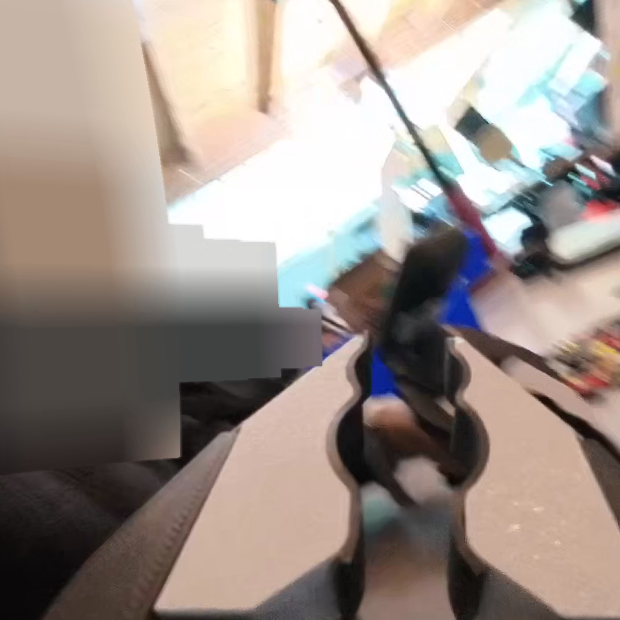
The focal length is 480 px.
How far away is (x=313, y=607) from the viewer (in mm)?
66

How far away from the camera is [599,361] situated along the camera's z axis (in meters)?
0.397

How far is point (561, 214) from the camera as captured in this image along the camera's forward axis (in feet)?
11.404

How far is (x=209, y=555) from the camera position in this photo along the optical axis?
71 mm

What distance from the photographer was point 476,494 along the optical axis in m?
0.074

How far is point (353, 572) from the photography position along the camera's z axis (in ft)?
0.234

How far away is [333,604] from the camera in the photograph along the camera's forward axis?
0.069 metres

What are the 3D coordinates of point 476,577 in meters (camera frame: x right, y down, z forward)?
(0.025, 0.040, 0.063)

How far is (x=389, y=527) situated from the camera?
1.278 ft

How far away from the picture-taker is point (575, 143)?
237.5 centimetres
